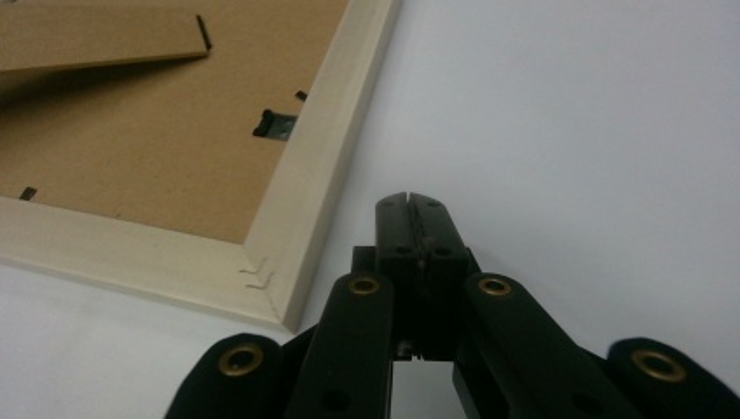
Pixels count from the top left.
(1) For this image, determine the depth of the surface at (632, 325). In centimeters, please.
Solution: The surface at (632, 325) has a depth from the camera of 12.8 centimeters.
(2) For this image, determine the depth of the surface at (540, 271). In centimeters, please.
Solution: The surface at (540, 271) has a depth from the camera of 13.9 centimeters.
(3) For this image, determine the depth of the surface at (417, 285). In centimeters, please.
Solution: The surface at (417, 285) has a depth from the camera of 7.8 centimeters.
